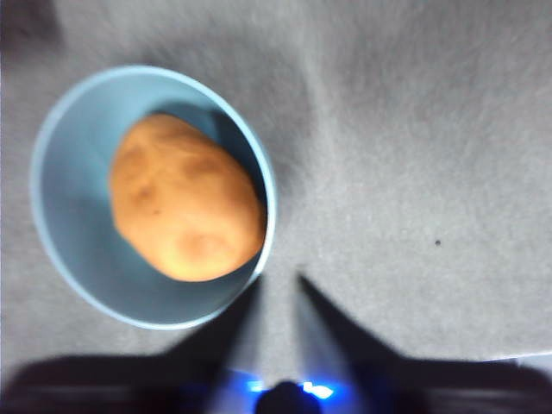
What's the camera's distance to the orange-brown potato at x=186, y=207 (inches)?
~6.3 in.
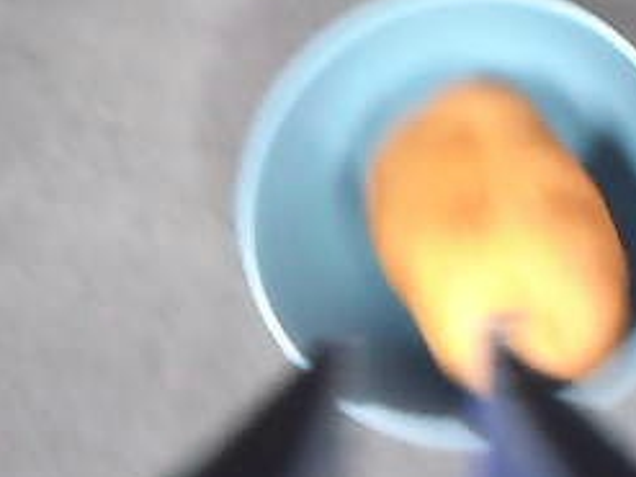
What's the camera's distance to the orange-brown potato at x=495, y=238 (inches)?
~11.3 in.
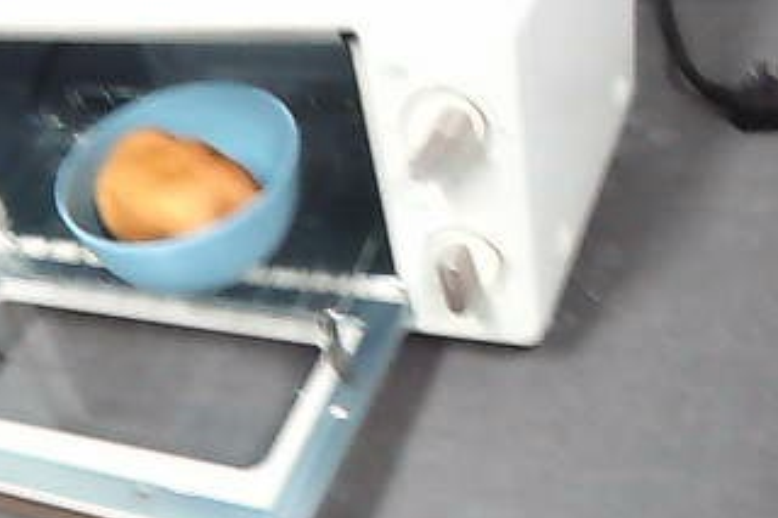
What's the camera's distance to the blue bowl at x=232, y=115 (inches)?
~21.2 in.
